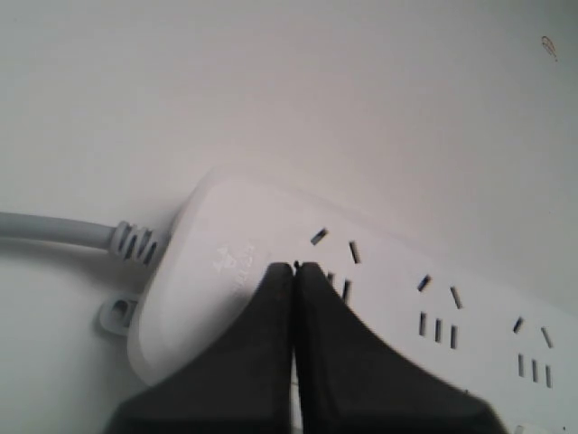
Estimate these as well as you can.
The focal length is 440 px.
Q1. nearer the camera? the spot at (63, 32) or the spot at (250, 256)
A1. spot at (250, 256)

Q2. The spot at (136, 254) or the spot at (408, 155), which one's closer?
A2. spot at (136, 254)

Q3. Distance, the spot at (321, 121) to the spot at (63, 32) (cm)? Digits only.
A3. 11.5

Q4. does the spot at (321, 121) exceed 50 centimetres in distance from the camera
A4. nope

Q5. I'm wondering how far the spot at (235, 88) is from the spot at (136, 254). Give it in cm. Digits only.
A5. 9.9

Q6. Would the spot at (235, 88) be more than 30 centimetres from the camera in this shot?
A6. nope

